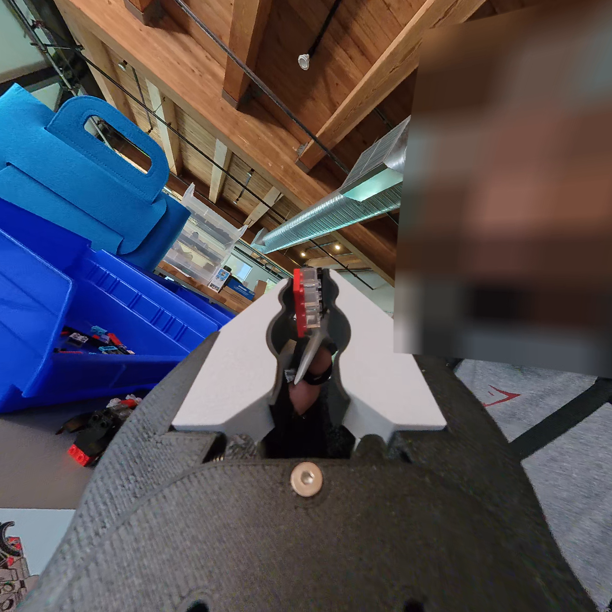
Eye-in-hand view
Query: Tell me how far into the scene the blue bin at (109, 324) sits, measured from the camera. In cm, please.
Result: 38 centimeters
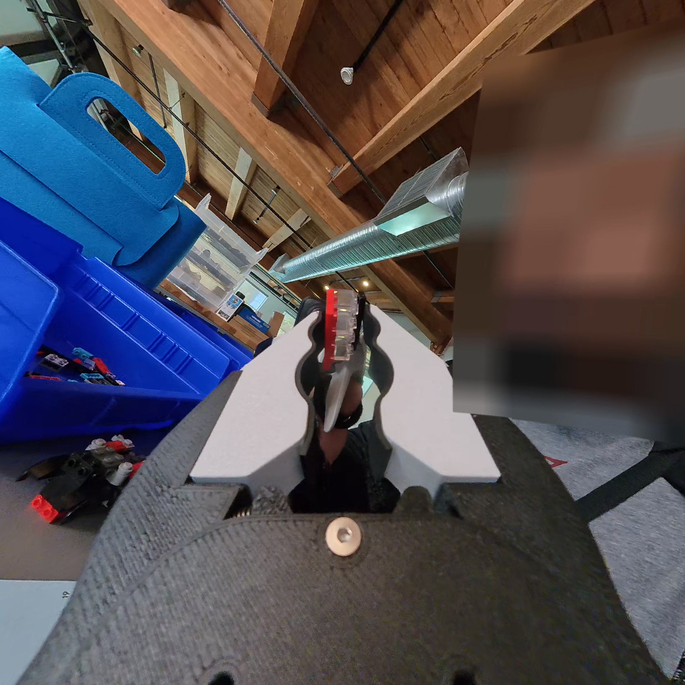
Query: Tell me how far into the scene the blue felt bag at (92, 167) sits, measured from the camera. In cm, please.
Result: 44 centimeters
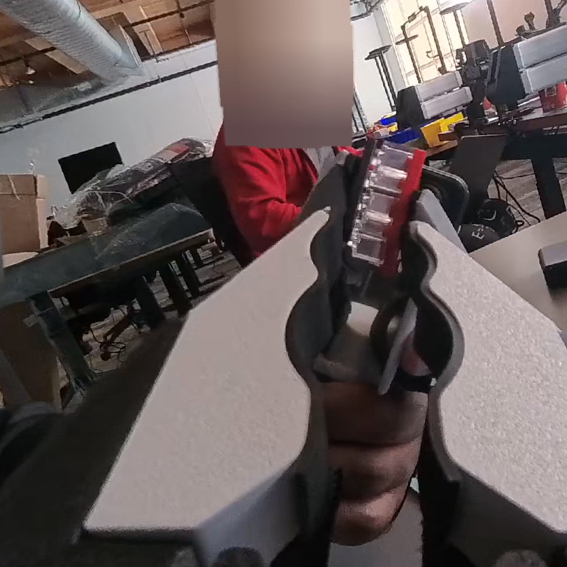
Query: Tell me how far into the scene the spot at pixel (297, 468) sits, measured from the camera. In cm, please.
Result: 7 centimeters
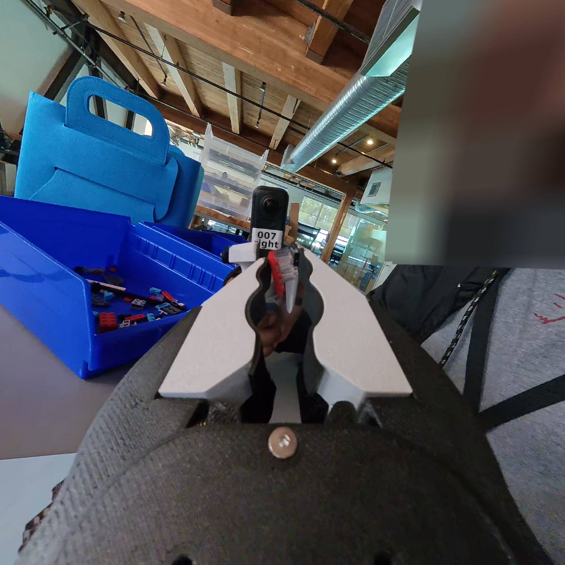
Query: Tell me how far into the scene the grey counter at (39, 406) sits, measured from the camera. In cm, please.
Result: 18 centimeters
